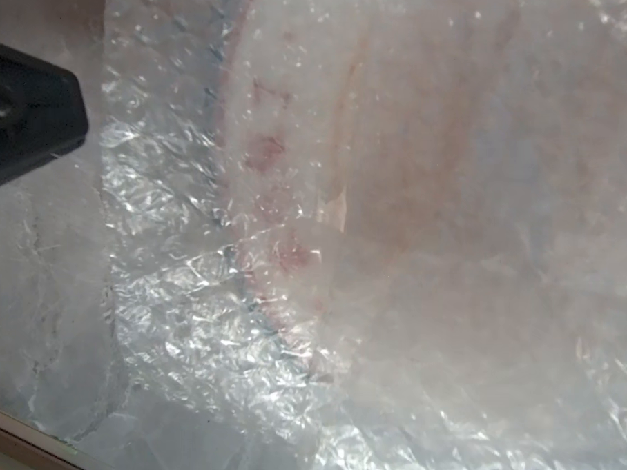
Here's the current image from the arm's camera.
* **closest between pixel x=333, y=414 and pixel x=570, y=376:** Pixel x=570, y=376
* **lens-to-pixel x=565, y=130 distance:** 13.9 cm
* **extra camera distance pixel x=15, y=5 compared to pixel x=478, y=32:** 5.1 cm
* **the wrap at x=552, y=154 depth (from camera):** 14.1 cm
